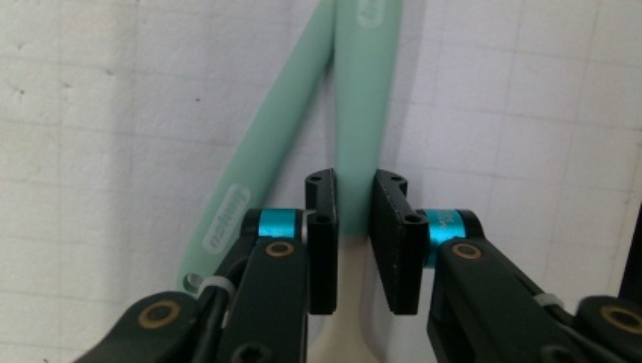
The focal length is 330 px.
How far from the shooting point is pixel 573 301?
0.376 ft

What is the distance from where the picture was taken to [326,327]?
101 mm

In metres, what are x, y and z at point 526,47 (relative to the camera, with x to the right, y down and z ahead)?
(0.064, -0.042, 0.102)

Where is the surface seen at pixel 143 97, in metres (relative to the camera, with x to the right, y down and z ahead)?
(-0.057, -0.027, 0.105)

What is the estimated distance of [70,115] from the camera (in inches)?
4.16

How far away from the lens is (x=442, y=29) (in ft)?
0.333

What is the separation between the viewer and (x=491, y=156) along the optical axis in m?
0.107

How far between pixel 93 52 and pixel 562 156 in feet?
0.508

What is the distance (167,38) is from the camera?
102 mm

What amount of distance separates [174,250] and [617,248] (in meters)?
0.151

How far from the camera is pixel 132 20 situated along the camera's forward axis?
0.333 feet

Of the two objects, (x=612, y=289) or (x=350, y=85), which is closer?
(x=350, y=85)

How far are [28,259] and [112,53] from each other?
0.251 ft

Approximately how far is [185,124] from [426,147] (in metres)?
0.078

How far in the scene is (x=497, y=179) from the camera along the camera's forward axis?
108 millimetres

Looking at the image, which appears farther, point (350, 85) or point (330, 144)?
point (330, 144)
